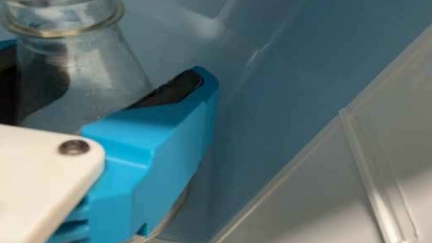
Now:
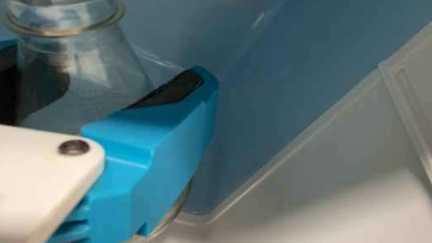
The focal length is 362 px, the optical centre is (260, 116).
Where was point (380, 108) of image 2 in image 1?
[340, 148]
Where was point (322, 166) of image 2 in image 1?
[298, 199]
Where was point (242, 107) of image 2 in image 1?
[235, 144]
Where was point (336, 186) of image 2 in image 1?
[308, 217]
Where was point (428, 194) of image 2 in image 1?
[373, 223]
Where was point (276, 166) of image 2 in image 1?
[263, 199]
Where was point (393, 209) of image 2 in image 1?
[349, 236]
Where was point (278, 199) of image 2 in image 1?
[264, 229]
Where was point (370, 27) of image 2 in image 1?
[334, 77]
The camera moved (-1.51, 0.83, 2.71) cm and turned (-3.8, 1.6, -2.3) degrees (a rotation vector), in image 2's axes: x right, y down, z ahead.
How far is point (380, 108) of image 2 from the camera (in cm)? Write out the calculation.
Match in image 1: (340, 148)
Lens distortion: small
Corrected for the turn = (340, 148) rotated by (3.8, -1.6, 2.3) degrees = (328, 127)
Shift in x = 328 - 380 = -52 px
Pixels from centre = 328 - 260 = 68 px
Depth = (focal length * move right - pixels from centre * move ahead) / shift = (362 * (-1.51) - 68 * 2.71) / (-52) = (-546.62 - 184.28) / (-52) = -730.9 / (-52) = 14.1 cm
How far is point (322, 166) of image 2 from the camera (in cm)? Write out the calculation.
Match in image 1: (298, 199)
Lens distortion: small
Corrected for the turn = (298, 199) rotated by (3.8, -1.6, 2.3) degrees = (285, 175)
Shift in x = 285 - 322 = -37 px
Pixels from centre = 285 - 260 = 25 px
Depth = (focal length * move right - pixels from centre * move ahead) / shift = (362 * (-1.51) - 25 * 2.71) / (-37) = (-546.62 - 67.75) / (-37) = -614.37 / (-37) = 16.6 cm
